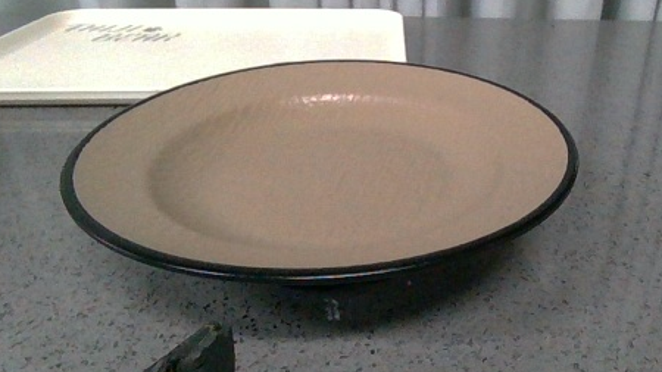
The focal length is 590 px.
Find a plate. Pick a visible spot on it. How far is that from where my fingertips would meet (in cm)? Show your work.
Where the fingertips would meet: at (456, 341), depth: about 10.0 cm
Plate: at (317, 172), depth: about 29.6 cm
Forward = object depth - fingertip depth = 29.6 - 10.0 = 19.6 cm
Right of the fingertips: about -5.5 cm
Down from the fingertips: about -4.1 cm
Distance = sqrt(forward^2 + right^2 + down^2) = sqrt(19.6^2 + (-5.5)^2 + (-4.1)^2) = 20.8 cm
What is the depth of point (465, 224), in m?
0.218
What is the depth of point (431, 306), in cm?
23.9
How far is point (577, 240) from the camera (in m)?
0.282
